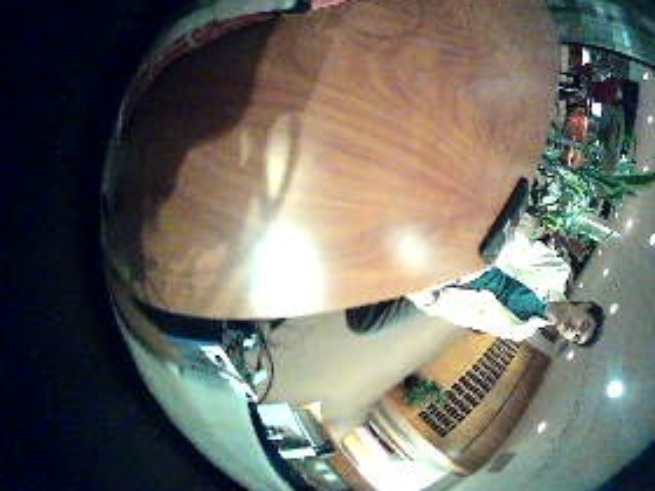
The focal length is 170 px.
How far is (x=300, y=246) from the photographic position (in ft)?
0.361

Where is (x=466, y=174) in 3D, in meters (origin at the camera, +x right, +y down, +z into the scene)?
(0.117, -0.063, 0.111)

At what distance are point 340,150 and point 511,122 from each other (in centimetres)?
20.0

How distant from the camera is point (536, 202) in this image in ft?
1.280

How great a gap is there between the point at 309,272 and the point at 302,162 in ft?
0.219

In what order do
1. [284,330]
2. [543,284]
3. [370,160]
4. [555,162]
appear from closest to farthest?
[370,160] < [555,162] < [543,284] < [284,330]

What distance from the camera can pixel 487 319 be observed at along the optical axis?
0.468 meters

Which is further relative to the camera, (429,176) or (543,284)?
(543,284)

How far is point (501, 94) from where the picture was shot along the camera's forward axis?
6.8 cm

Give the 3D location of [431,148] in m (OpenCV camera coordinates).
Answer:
(0.065, -0.067, 0.093)

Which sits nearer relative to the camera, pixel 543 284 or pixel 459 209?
pixel 459 209

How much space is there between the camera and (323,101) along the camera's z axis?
0.071 meters

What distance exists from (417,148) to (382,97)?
0.134 feet

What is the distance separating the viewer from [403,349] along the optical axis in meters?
2.296

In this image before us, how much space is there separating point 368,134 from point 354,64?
1.52 inches

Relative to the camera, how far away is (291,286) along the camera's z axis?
0.405 feet

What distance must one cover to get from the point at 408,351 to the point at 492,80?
318.9 centimetres

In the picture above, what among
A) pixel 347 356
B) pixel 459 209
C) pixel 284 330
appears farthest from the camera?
pixel 347 356

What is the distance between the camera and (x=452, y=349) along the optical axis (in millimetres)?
3587

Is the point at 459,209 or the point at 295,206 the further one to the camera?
the point at 459,209

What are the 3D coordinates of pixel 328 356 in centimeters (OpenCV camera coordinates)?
(-8.1, 107.3, 167.8)

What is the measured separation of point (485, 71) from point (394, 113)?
4.23 inches

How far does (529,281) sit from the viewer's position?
362 millimetres
